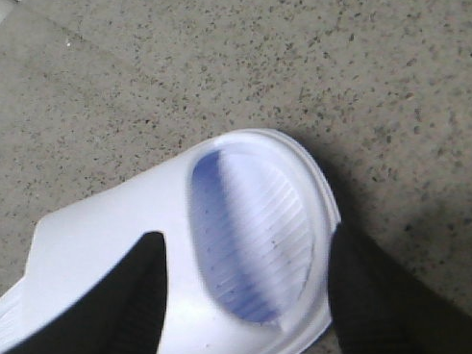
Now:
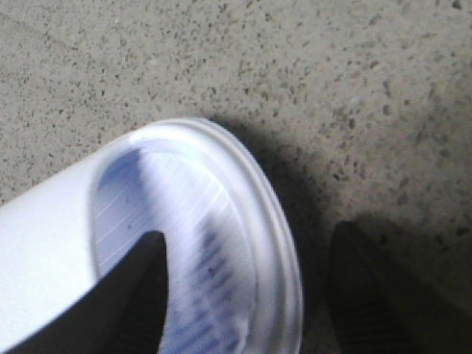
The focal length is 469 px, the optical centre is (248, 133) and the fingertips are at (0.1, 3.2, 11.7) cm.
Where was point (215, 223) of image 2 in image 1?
[280, 207]
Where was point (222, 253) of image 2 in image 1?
[285, 229]
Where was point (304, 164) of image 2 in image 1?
[349, 168]
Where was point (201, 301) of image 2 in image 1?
[265, 266]
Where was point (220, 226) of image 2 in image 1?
[284, 209]
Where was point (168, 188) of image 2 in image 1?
[243, 180]
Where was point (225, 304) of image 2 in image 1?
[284, 267]
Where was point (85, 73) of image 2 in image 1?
[169, 91]
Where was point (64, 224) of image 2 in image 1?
[169, 200]
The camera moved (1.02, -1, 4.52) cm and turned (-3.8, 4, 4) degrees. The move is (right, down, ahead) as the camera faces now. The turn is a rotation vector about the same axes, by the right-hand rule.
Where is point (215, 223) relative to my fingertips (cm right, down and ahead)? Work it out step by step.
Match in image 1: (280, 207)
Lens distortion: small
Corrected for the turn = (280, 207) rotated by (3.8, -4, -4) degrees = (251, 174)
Parallax in y = 174 − 223 = -49 px
Pixels from centre = 174 − 133 = 41 px
Depth = (focal length × move down − pixels from centre × move ahead) / parallax = (469 × (-1) − 41 × 4.52) / (-49) = (-469 − 185.32) / (-49) = -654.32 / (-49) = 13.4 cm
Right of the camera = (x − centre x) × depth / focal length = (215 − 248) × 13.4 / 469 = -0.9 cm
Down from the camera = (y − centre y) × depth / focal length = (223 − 133) × 13.4 / 469 = 2.6 cm
Offset = (right, down, depth) − fingertips = (-0.9, 2.6, 13.4) − (0.1, 3.2, 11.7) = (-1.0, -0.6, 1.7) cm
If I closed now, would that point be between the fingertips? no
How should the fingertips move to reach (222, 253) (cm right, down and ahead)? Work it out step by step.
Match in image 1: (285, 229)
Lens distortion: small
Corrected for the turn = (285, 229) rotated by (3.8, -4, -4) degrees = (257, 195)
Parallax in y = 195 − 253 = -58 px
Pixels from centre = 195 − 133 = 62 px
Depth = (focal length × move down − pixels from centre × move ahead) / parallax = (469 × (-1) − 62 × 4.52) / (-58) = (-469 − 280.24) / (-58) = -749.24 / (-58) = 12.9 cm
Right of the camera = (x − centre x) × depth / focal length = (222 − 248) × 12.9 / 469 = -0.7 cm
Down from the camera = (y − centre y) × depth / focal length = (253 − 133) × 12.9 / 469 = 3.3 cm
Offset = (right, down, depth) − fingertips = (-0.7, 3.3, 12.9) − (0.1, 3.2, 11.7) = (-0.8, 0.1, 1.2) cm
If I closed now, would that point be between the fingertips? maybe
